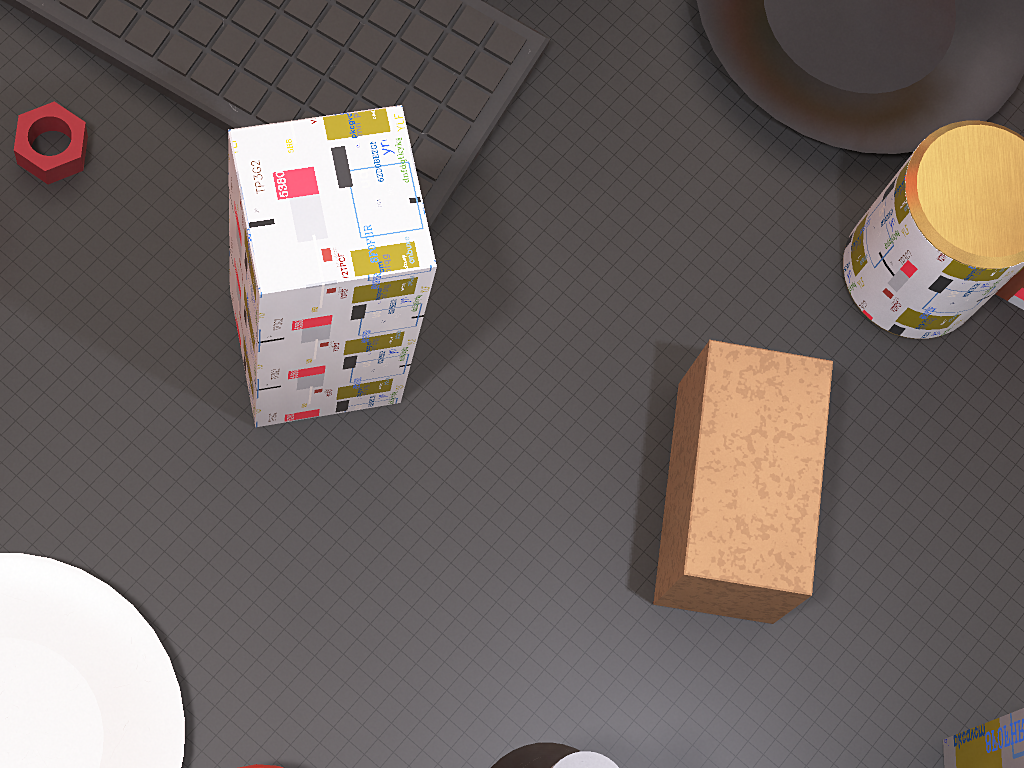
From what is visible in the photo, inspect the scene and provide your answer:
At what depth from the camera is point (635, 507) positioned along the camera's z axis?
38.55 inches

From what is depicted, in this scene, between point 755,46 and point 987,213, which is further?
point 755,46

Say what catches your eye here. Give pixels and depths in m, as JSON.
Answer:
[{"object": "box", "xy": [327, 262], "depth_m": 0.795}, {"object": "can", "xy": [941, 232], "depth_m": 0.922}]

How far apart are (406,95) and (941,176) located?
0.882 feet

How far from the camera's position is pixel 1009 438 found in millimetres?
1015

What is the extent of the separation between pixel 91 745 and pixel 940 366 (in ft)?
1.494

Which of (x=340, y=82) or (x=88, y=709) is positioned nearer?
(x=88, y=709)

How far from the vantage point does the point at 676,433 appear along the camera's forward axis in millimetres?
982

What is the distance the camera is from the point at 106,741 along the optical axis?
2.984 feet

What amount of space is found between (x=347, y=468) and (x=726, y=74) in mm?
292

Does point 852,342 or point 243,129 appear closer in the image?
point 243,129

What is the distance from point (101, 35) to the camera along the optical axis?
3.286ft

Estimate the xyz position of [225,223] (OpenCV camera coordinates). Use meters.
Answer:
(-0.141, -0.079, 0.995)

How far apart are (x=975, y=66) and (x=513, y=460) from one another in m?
0.329

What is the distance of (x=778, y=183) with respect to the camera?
3.415ft

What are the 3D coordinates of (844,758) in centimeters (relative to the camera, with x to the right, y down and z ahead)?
(15.7, 17.7, 95.6)

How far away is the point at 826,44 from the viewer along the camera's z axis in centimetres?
106.4

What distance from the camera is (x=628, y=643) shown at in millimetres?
959
